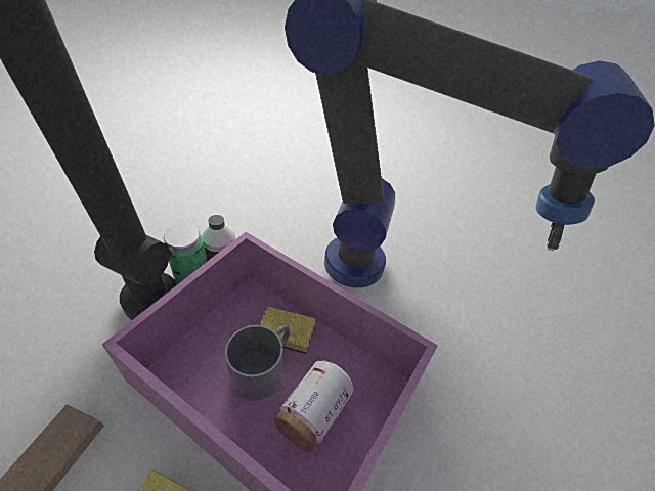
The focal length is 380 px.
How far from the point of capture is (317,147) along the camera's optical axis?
46.46 inches

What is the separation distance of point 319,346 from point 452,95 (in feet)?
1.55

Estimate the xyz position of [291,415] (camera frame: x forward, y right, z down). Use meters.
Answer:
(0.550, -0.052, 0.245)

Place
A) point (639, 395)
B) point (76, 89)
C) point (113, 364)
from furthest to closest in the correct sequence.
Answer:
1. point (639, 395)
2. point (113, 364)
3. point (76, 89)

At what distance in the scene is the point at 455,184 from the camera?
1.11m

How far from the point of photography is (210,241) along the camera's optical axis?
0.73 meters

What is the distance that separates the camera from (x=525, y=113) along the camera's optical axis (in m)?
0.51

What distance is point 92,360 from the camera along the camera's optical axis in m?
0.65

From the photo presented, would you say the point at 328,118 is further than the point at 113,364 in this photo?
No

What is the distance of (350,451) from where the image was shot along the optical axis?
1.936 ft

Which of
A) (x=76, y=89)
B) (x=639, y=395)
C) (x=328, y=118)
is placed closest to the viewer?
(x=76, y=89)

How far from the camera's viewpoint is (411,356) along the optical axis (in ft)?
2.08

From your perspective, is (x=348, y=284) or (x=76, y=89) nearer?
(x=76, y=89)

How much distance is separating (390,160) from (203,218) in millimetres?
586

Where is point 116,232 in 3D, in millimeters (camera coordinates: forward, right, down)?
(564, -311, -19)

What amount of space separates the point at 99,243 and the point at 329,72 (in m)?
0.45

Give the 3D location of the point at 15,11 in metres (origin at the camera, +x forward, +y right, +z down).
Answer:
(0.347, -0.283, -0.212)

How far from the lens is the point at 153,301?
27.64 inches

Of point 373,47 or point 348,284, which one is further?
point 348,284

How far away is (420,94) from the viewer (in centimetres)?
151.7

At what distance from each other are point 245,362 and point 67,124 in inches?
17.32

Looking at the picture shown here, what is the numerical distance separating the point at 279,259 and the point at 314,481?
1.160 ft

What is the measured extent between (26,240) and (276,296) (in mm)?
555
